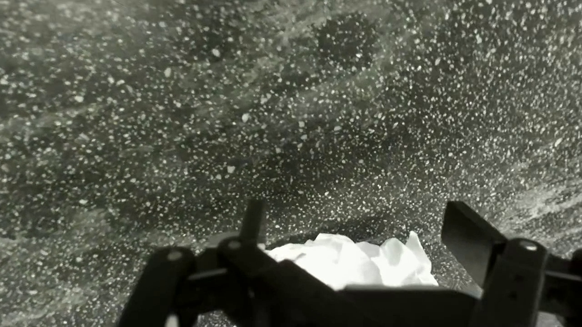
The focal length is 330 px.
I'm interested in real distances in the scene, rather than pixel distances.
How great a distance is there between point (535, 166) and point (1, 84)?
355 mm

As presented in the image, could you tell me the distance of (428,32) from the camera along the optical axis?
0.19 m

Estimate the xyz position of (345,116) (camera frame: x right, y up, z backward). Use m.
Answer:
(0.033, 0.031, -0.210)

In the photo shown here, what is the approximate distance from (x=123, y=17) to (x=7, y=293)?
215mm

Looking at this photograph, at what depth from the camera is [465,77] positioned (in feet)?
0.69

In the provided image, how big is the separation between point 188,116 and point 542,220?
1.054 ft

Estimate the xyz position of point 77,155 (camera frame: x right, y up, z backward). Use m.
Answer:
(-0.123, 0.006, -0.190)

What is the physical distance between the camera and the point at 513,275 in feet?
0.30

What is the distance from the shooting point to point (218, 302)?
4.46 inches

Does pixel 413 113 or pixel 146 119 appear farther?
pixel 413 113

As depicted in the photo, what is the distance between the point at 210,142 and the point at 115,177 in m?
0.06

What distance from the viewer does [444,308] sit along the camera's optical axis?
88 mm

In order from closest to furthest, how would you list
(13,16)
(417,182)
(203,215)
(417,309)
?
(417,309)
(13,16)
(203,215)
(417,182)

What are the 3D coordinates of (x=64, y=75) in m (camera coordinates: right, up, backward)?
(-0.114, 0.045, -0.167)

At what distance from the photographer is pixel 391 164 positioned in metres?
0.24

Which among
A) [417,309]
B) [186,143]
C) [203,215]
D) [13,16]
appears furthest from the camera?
[203,215]

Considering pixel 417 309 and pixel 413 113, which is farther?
pixel 413 113

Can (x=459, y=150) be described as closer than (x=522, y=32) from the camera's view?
No

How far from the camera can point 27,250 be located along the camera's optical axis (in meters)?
0.22

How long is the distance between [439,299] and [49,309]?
0.28 m

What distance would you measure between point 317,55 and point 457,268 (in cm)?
25.7

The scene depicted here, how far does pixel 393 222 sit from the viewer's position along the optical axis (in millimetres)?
271

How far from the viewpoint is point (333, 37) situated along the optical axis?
0.18 metres
